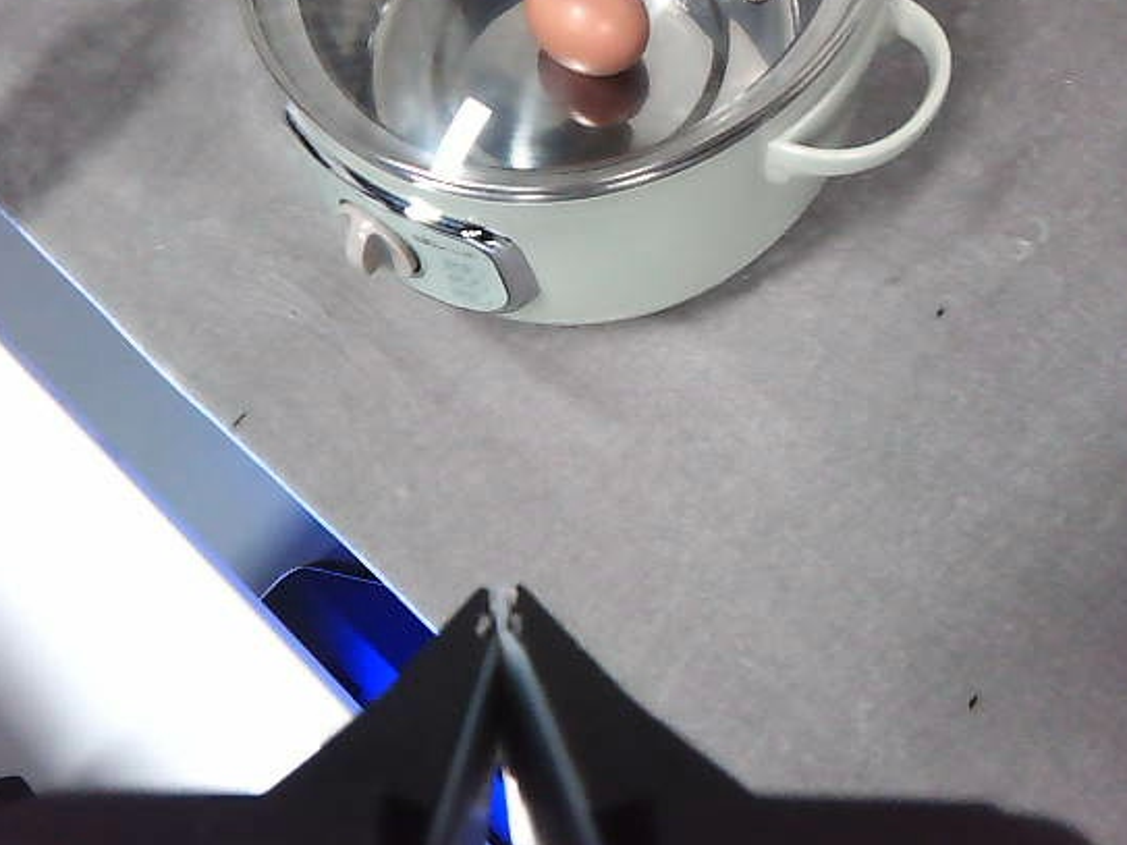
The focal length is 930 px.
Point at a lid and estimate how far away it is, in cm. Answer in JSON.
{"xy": [445, 19], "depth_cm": 45.4}
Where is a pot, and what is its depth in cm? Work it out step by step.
Pixel: (631, 248)
Opposite edges: (293, 130), (924, 130)
Span in pixels = 924 - 293 = 631 px
Physical span ~ 22.6 cm
Depth = focal length * physical span / span in pixels = 930 * 22.6 / 631 = 33.3 cm
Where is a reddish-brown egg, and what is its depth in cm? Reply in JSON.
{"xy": [584, 13], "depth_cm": 38.3}
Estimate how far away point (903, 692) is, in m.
0.382
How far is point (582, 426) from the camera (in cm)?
43.3
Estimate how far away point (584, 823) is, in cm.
7.7
